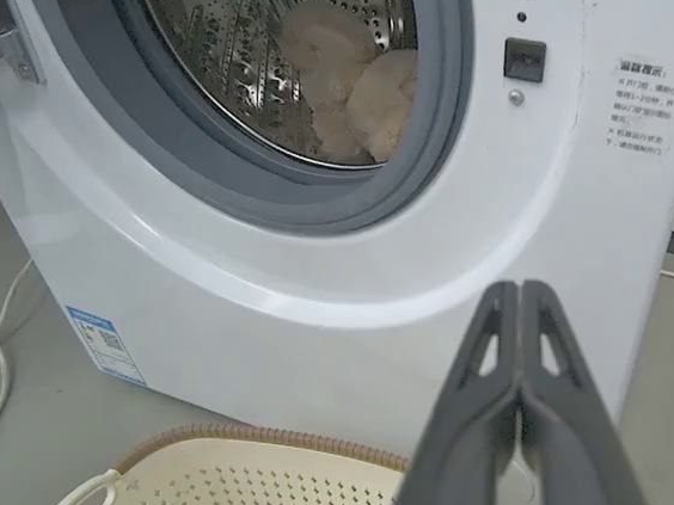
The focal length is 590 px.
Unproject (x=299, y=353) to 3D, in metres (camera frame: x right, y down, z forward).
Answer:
(-0.032, 0.091, 0.556)

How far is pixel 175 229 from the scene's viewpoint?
0.572 meters

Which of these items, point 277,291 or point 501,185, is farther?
point 277,291

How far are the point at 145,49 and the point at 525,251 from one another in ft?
1.230

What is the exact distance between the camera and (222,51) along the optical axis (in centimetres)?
64.9

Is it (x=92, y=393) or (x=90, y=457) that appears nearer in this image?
(x=90, y=457)

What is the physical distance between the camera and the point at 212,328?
0.607 m

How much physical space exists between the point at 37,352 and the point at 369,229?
0.634 m

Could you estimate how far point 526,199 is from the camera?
35.2 centimetres

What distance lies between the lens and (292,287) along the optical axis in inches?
20.86

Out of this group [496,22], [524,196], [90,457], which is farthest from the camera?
[90,457]

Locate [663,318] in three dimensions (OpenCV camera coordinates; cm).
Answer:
(46.1, 9.4, 76.0)

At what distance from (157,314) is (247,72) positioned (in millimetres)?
284

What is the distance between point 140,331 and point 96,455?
0.570 ft

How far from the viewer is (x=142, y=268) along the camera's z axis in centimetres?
60.4

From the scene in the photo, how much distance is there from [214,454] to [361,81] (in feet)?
1.309

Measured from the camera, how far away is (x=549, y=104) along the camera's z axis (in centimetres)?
31.1

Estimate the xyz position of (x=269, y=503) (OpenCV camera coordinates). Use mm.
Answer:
(-63, 239, 590)

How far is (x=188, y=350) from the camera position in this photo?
660 millimetres

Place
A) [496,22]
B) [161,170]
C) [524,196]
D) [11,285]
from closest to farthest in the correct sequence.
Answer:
[496,22] → [524,196] → [161,170] → [11,285]

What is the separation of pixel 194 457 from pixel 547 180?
406mm

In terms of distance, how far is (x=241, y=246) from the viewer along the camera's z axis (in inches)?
21.18

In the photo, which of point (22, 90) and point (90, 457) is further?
point (90, 457)
